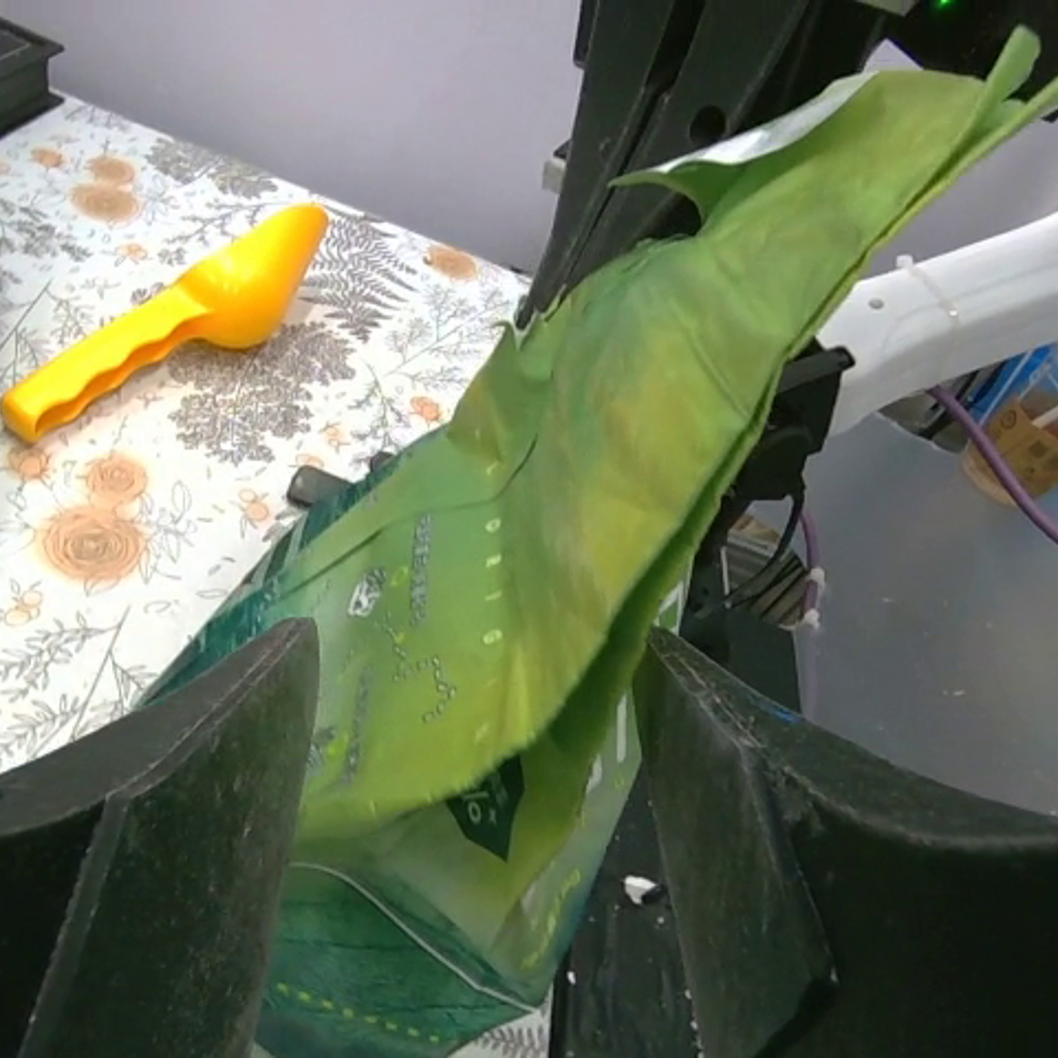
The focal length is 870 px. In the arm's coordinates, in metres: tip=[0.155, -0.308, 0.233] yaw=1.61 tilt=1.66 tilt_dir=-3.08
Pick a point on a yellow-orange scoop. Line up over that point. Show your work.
Yellow-orange scoop: pixel (232, 296)
Spot straight below the gripper: (273, 1008)
Offset right in the image: about -0.087 m
Offset up in the image: about 0.324 m
Image right, in the arm's axes = (cos(yaw), sin(yaw)) = (cos(1.61), sin(1.61)) = (-0.039, 0.999)
Image up, in the arm's axes = (-sin(yaw), cos(yaw)) = (-0.999, -0.039)
Move = offset right * image right + offset up * image up = -0.087 * (-0.039, 0.999) + 0.324 * (-0.999, -0.039) = (-0.320, -0.100) m
Target = tip + move = (0.155, -0.308) + (-0.320, -0.100) = (-0.165, -0.408) m
Length of the move = sqrt((-0.320)^2 + (-0.100)^2) = 0.335 m
Lined up to begin with (within 0.02 m)? 0.335 >= 0.02, so no
